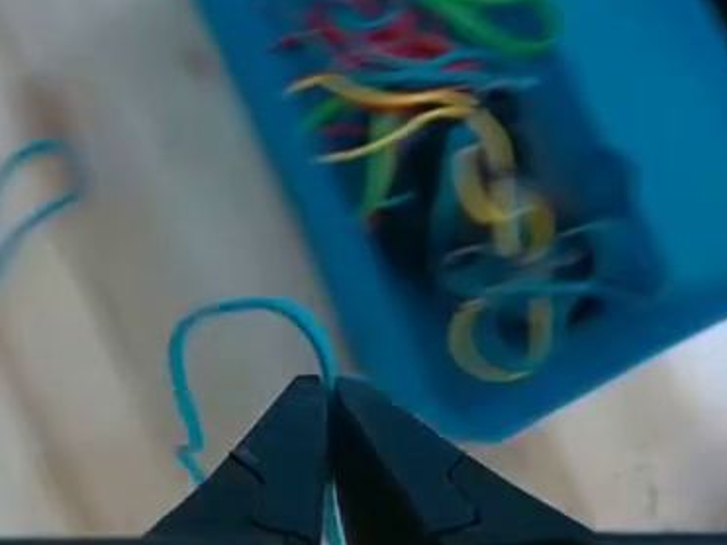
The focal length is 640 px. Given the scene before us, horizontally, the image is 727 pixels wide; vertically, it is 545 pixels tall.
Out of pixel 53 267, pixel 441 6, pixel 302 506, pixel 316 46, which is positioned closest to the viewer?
pixel 302 506

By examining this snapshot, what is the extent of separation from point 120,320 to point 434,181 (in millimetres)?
138

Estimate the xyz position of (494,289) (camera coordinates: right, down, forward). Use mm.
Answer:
(53, 7, 273)

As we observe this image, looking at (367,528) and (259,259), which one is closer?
(367,528)

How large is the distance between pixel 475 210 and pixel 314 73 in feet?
0.298

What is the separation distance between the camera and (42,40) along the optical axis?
25.9 cm

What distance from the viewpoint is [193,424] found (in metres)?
0.241

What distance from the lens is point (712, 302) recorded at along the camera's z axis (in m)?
0.275

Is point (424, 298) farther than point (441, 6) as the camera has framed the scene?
No

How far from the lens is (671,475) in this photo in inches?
12.00

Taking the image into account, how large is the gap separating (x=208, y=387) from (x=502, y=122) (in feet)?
0.538

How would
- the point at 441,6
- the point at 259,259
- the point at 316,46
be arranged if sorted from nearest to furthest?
the point at 259,259
the point at 316,46
the point at 441,6

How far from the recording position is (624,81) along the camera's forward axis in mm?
323

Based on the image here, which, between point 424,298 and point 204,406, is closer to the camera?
point 204,406

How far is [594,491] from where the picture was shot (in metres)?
0.290

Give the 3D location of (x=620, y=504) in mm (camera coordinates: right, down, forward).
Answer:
(112, 102, 293)

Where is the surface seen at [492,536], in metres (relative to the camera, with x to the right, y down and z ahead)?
(0.012, 0.024, 0.060)

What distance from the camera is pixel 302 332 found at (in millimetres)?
265

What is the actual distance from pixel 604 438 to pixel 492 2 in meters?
0.213

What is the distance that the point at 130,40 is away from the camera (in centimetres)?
27.2

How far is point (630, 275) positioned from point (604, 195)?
4.1 cm

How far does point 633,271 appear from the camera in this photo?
0.324m

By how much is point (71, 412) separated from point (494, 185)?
0.190 m
